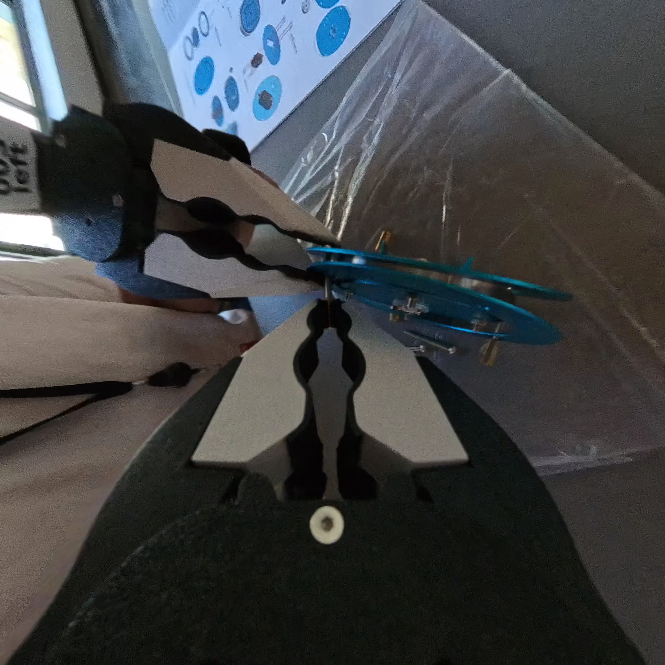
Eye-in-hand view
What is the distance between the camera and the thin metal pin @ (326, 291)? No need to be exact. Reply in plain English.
Estimated at 14 cm.
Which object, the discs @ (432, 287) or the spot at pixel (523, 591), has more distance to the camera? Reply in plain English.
The discs @ (432, 287) is the more distant one.
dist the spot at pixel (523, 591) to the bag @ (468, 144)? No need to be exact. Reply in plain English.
22 cm or so.
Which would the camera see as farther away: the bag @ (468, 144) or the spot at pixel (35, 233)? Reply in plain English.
The more distant is the spot at pixel (35, 233).
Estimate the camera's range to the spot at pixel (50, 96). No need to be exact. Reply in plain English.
About 194 cm from the camera.
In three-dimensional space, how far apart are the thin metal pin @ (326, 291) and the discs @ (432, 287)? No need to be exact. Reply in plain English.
The distance is about 5 cm.
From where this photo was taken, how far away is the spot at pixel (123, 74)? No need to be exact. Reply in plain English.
211 cm from the camera.
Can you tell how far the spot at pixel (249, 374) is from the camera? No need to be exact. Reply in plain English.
Somewhere near 9 cm.
